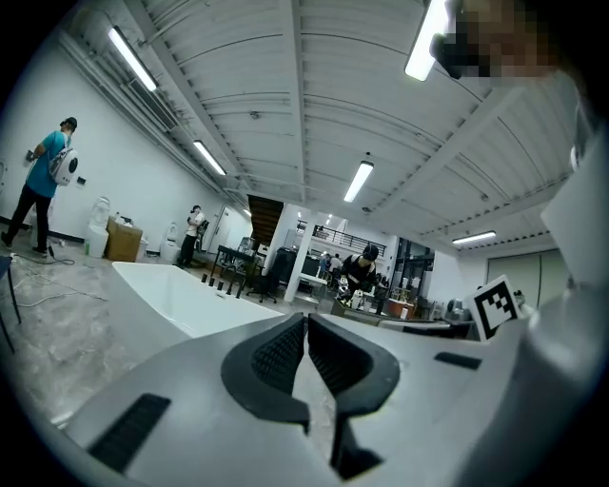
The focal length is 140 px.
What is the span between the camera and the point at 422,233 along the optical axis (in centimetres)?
385.6

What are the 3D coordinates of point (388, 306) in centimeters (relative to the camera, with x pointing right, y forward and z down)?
(226.4, 334.8, 169.7)

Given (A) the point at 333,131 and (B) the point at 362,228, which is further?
(B) the point at 362,228

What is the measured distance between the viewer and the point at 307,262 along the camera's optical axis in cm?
415.7

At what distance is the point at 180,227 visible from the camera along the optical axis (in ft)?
11.790

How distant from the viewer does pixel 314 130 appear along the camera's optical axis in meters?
1.817

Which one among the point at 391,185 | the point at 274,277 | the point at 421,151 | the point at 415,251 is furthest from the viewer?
the point at 415,251

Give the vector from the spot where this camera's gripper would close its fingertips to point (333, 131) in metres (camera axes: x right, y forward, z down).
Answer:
(0.414, 1.631, -1.670)

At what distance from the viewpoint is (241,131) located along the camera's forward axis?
2.108 m

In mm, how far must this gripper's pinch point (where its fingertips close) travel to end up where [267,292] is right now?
3691

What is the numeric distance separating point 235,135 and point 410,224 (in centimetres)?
491.5

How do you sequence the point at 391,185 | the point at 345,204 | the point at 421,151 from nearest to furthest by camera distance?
the point at 421,151, the point at 391,185, the point at 345,204

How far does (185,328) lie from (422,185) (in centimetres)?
394.2

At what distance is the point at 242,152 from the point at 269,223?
9.672ft

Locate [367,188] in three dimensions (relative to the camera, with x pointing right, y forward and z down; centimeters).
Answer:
(136.6, 283.1, -118.3)

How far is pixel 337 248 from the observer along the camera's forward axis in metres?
6.448

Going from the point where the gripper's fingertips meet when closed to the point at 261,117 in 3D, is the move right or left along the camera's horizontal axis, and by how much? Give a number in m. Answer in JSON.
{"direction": "left", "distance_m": 0.672}

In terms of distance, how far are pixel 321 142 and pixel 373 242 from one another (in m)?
5.704

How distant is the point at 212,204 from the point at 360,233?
6455 millimetres

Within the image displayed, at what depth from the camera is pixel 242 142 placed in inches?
94.39

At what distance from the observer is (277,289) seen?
376.6cm

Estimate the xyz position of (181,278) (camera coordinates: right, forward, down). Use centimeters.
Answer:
(-126.7, 119.4, 35.7)

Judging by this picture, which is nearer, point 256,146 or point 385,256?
point 256,146

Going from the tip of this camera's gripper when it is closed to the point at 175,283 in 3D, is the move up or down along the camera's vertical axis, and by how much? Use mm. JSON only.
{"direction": "down", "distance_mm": 369}

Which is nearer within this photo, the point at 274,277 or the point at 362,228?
the point at 274,277

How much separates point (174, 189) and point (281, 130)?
3.375 metres

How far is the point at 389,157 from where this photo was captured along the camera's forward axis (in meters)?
1.830
